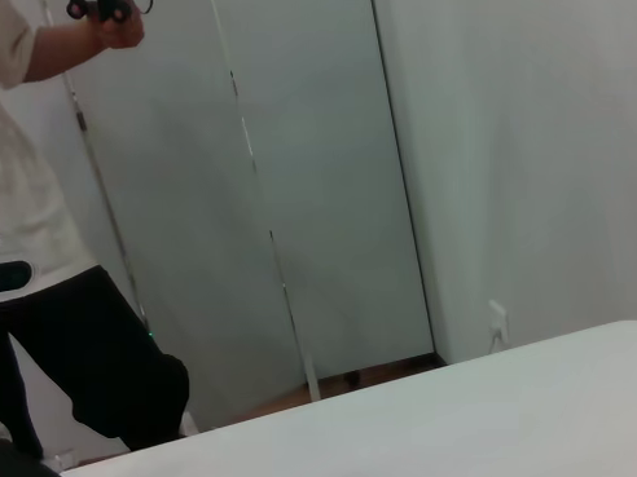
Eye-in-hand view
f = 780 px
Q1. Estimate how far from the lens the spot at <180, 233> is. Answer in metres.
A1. About 1.99 m.

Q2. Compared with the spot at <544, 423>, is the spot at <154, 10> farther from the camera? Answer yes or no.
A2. Yes.

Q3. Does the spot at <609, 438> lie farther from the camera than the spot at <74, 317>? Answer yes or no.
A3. No.

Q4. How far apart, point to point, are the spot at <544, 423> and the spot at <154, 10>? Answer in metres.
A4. About 1.47 m.

